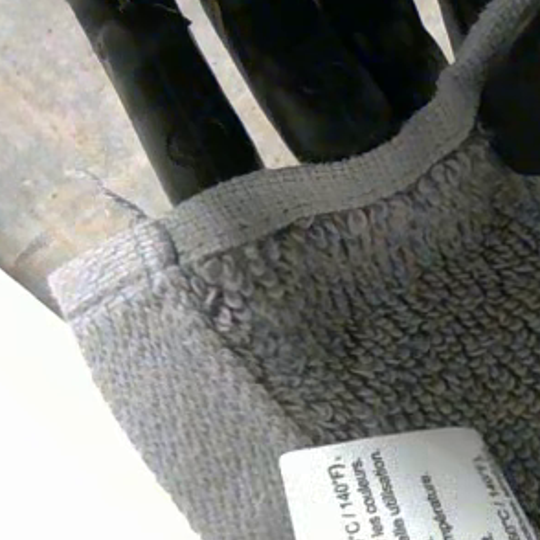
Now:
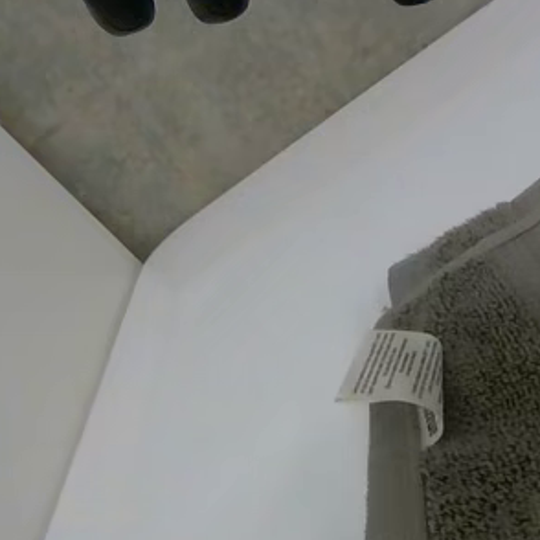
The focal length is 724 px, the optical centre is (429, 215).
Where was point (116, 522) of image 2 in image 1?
out of view
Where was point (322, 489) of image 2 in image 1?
out of view
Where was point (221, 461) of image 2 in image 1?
out of view
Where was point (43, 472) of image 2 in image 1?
out of view
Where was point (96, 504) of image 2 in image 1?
out of view
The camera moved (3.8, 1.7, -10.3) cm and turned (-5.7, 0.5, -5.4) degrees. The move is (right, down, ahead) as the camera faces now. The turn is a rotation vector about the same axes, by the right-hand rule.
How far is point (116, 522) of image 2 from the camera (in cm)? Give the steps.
Same point in image 1: out of view, so can't triangulate
Depth by eye ≈ 34.5 cm
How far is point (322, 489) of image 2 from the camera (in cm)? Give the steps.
Same point in image 1: out of view, so can't triangulate
Depth by eye ≈ 27.0 cm
